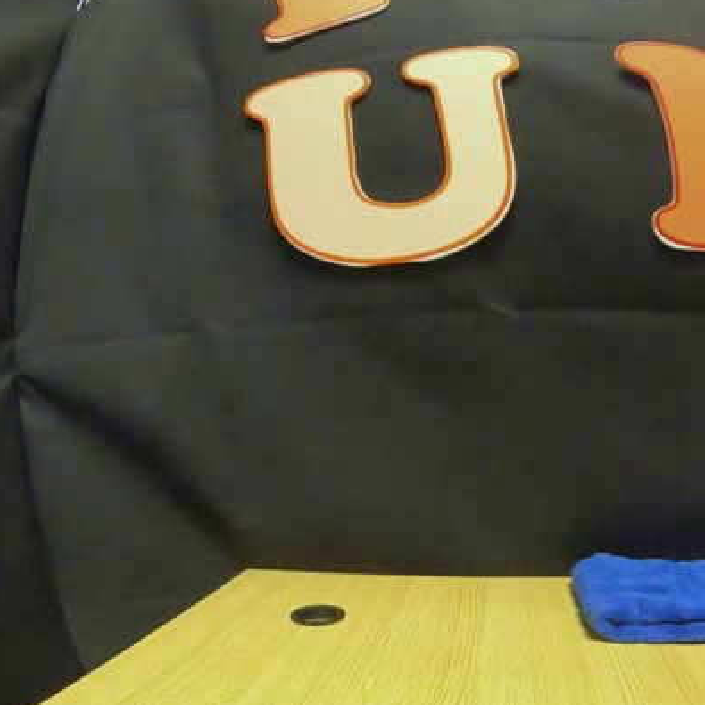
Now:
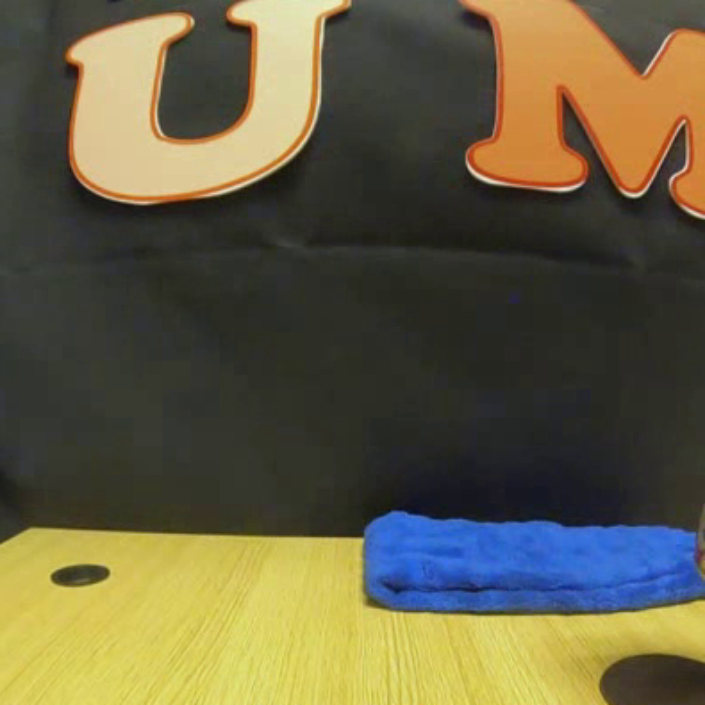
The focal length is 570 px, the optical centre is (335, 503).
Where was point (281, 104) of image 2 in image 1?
[478, 169]
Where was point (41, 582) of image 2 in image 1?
[283, 622]
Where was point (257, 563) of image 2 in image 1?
[483, 602]
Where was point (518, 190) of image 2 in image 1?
[702, 253]
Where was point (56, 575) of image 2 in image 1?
[294, 615]
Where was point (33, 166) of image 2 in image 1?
[230, 223]
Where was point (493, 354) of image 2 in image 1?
[687, 406]
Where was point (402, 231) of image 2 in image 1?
[602, 293]
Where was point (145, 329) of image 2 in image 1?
[369, 385]
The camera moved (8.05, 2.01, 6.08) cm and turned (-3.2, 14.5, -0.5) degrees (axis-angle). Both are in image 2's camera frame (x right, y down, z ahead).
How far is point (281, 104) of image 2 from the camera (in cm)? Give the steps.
Match in image 1: (478, 169)
Lens distortion: too large to triangulate
Estimated depth ~ 44.0 cm
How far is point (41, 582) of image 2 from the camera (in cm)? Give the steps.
Match in image 1: (283, 622)
Lens distortion: too large to triangulate
Estimated depth ~ 48.2 cm
